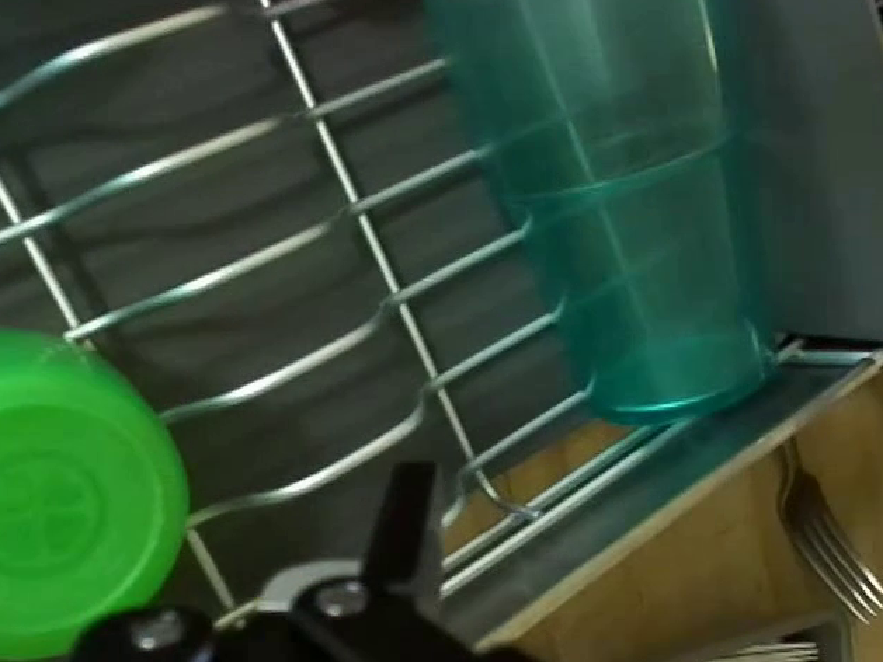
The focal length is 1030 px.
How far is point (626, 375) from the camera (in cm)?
31.7
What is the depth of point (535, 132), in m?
0.29
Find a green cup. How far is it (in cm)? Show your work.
Pixel: (590, 49)
Opposite edges: (511, 221), (746, 142)
Size in pixels = √((746 - 511)² + (221 - 142)²) = 248 px
Actual size ≈ 7.3 cm
Depth = focal length × actual size / size in pixels = 1030 × 7.3 / 248 = 30.3 cm
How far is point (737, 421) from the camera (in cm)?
33.1
